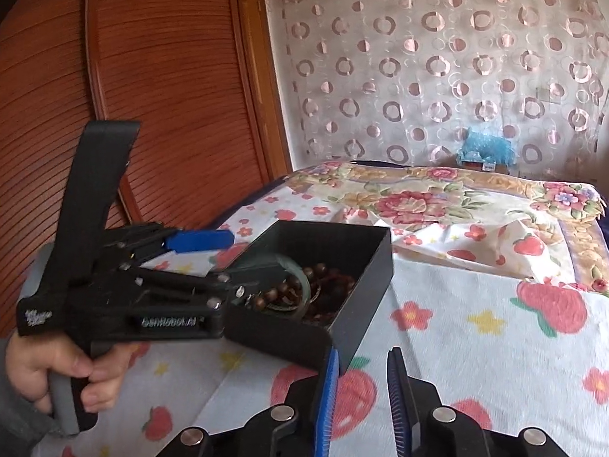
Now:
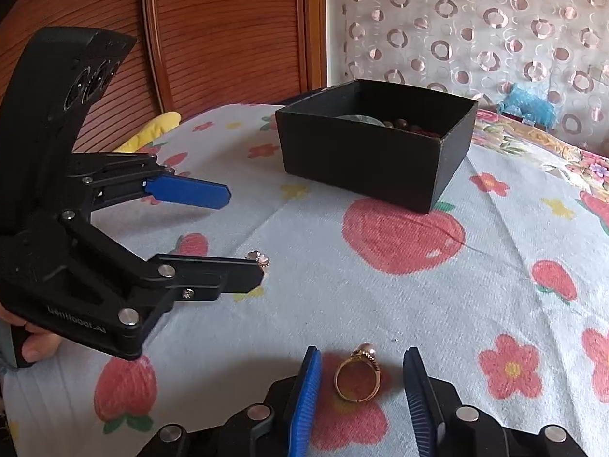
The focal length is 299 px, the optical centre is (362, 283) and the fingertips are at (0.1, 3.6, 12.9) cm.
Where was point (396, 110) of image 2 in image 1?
[316, 253]
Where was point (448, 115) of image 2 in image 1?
[366, 248]
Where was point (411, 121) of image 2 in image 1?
[330, 264]
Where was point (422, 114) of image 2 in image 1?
[340, 250]
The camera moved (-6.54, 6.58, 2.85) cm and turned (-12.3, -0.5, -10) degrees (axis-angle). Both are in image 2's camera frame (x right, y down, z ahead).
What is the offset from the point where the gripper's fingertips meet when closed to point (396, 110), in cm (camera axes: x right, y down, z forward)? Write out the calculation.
In image 1: (316, 253)
Lens distortion: too large to triangulate
Estimated depth ~ 25.8 cm
Right of the camera ~ 3.3 cm
Down from the camera ~ -17.1 cm
Offset = (right, down, depth) - fingertips = (3.3, -17.1, 25.8) - (0.1, 3.6, 12.9) = (3.2, -20.7, 12.9) cm
Is that point where the fingertips would close? no
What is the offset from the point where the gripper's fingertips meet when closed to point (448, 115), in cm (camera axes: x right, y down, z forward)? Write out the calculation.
In image 1: (366, 248)
Lens distortion: too large to triangulate
Estimated depth ~ 23.8 cm
Right of the camera ~ 8.0 cm
Down from the camera ~ -15.7 cm
Offset = (right, down, depth) - fingertips = (8.0, -15.7, 23.8) - (0.1, 3.6, 12.9) = (7.9, -19.3, 10.9) cm
Is that point where the fingertips would close? no
